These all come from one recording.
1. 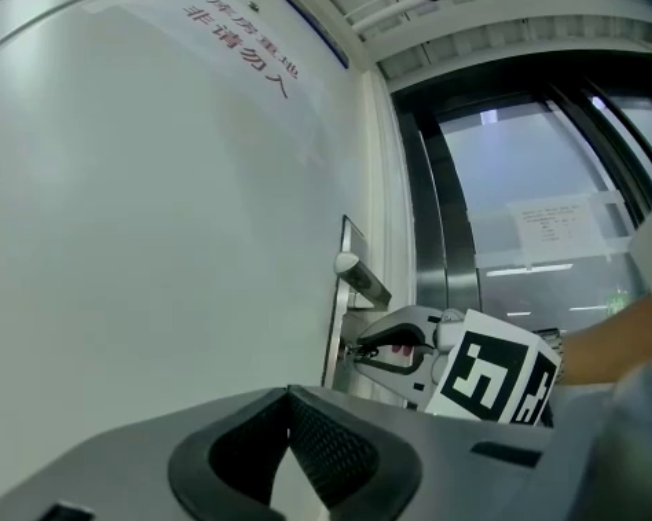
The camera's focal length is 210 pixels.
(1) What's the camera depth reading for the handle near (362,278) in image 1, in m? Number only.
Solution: 0.194
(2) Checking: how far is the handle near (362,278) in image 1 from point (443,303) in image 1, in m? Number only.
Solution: 0.541
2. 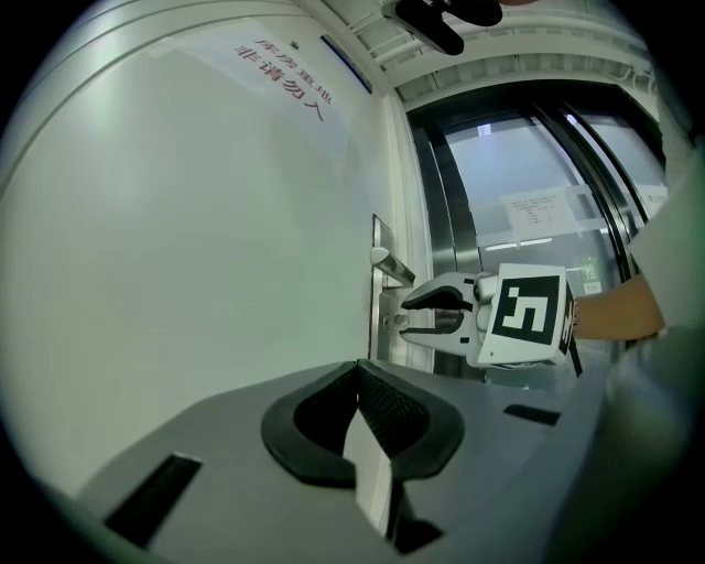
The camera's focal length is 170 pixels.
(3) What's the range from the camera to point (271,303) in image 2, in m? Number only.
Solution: 0.139
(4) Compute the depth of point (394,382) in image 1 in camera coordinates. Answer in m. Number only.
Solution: 0.193
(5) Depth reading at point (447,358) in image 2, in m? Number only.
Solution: 0.491
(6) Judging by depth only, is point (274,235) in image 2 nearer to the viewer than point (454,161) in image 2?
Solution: Yes.
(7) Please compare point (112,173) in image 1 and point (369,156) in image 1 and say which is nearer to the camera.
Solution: point (112,173) in image 1
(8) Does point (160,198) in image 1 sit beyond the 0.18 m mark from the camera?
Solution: No.
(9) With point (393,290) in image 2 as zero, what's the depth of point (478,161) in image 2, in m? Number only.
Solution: 0.333
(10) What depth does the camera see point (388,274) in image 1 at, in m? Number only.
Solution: 0.368
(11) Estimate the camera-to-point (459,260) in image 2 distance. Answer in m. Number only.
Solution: 0.623
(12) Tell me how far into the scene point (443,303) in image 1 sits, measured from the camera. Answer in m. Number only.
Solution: 0.609
